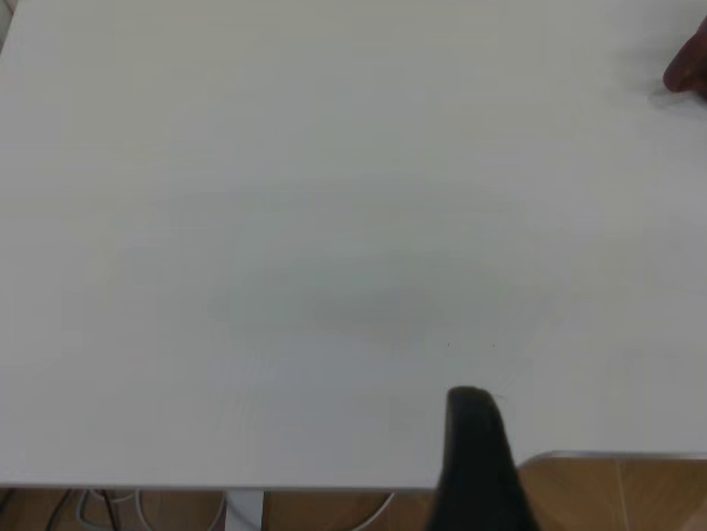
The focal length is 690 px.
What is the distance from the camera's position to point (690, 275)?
0.50 meters

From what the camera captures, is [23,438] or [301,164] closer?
[23,438]

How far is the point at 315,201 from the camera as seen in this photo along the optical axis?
1.765 feet

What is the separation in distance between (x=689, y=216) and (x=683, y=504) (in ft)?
2.27

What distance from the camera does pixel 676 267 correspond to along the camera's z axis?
50.7 centimetres

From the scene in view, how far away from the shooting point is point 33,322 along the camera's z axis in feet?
1.62

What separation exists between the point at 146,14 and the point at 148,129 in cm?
12.9

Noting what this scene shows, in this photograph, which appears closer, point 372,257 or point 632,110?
point 372,257

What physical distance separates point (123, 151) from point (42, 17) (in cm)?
17.4

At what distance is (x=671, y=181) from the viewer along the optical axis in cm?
54.2

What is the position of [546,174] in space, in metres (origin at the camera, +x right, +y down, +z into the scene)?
(0.151, -0.071, 0.547)

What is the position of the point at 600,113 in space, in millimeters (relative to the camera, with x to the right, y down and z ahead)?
(202, -125, 574)

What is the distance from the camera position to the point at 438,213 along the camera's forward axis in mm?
532

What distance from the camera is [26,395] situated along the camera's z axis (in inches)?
18.49

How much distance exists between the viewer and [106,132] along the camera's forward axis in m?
0.57

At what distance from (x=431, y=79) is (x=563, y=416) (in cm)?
30.0

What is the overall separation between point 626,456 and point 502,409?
8.3 centimetres

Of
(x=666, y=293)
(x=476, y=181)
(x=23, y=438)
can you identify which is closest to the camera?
(x=23, y=438)

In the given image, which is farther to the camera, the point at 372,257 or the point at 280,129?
the point at 280,129

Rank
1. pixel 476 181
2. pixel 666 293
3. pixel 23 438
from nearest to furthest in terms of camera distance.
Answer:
pixel 23 438
pixel 666 293
pixel 476 181

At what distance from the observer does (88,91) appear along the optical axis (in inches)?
23.24

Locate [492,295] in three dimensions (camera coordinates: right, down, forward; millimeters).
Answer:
(100, 21, 500)

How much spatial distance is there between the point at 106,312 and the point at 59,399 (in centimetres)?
6.7
